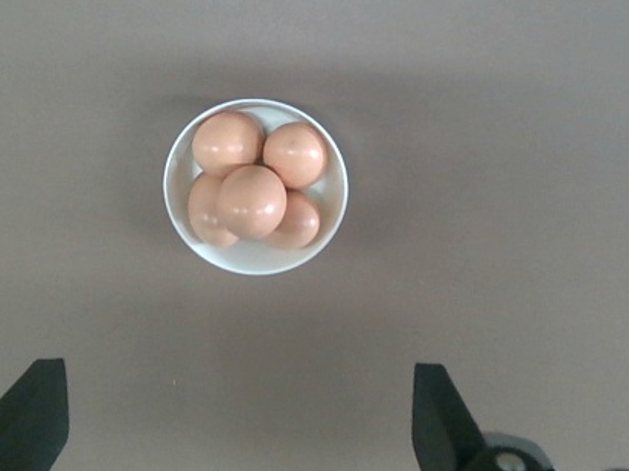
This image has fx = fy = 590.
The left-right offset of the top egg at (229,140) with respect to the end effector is 2.2 cm to the left.
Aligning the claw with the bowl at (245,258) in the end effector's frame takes 1.4 cm to the left and 3.3 cm down.
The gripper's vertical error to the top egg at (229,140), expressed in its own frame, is 4.9 cm up.
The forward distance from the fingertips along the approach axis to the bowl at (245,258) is 23.5 cm.
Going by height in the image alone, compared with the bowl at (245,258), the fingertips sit lower.
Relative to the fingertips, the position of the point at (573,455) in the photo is lower.
